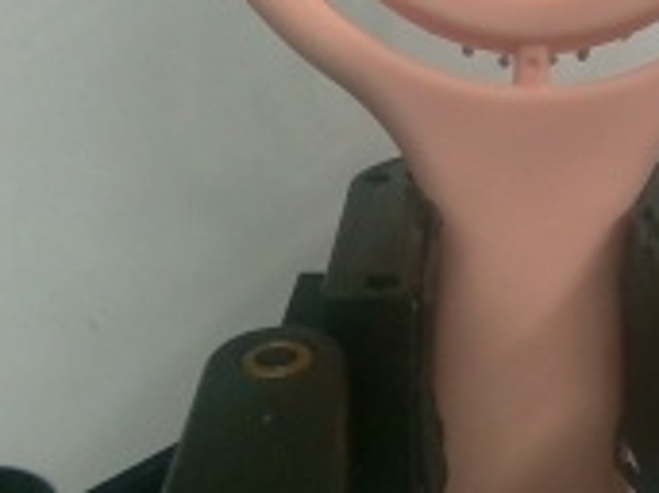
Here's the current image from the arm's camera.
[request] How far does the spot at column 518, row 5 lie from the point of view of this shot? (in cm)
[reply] About 8.0 centimetres
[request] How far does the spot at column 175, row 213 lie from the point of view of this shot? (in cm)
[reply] About 19.2 centimetres
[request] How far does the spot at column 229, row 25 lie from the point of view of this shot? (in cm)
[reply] About 20.6 centimetres
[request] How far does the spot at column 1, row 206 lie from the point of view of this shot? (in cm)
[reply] About 20.0 centimetres
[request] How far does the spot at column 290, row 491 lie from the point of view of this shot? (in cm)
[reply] About 5.9 centimetres
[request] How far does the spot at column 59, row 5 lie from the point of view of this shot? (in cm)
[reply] About 21.7 centimetres
